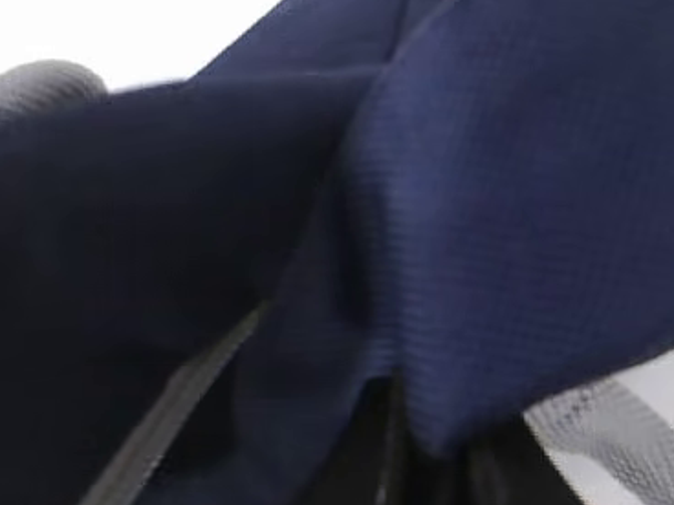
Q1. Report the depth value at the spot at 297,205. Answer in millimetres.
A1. about 151 millimetres

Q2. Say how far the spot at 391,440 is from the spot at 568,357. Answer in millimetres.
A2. about 27 millimetres

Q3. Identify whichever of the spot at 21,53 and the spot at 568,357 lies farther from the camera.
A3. the spot at 21,53

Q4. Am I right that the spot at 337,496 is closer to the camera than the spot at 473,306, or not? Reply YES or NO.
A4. YES

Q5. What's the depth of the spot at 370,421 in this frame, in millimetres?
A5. about 102 millimetres

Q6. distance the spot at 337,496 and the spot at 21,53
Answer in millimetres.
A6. about 503 millimetres

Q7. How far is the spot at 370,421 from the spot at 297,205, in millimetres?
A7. about 57 millimetres

